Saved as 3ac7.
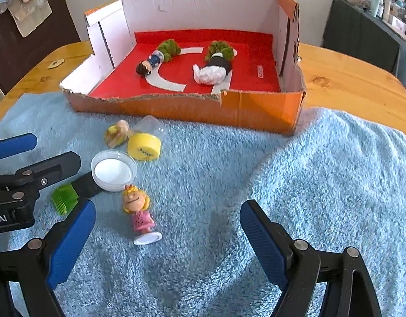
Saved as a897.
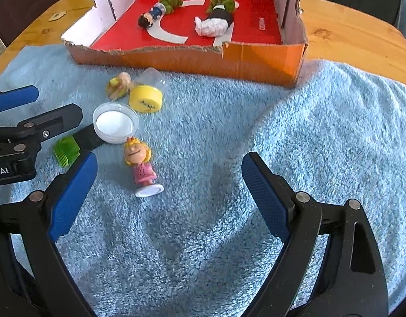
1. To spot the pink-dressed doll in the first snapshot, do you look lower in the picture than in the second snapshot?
yes
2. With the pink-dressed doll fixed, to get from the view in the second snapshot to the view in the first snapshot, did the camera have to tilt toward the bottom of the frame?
no
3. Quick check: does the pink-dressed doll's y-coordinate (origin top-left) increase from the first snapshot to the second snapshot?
no
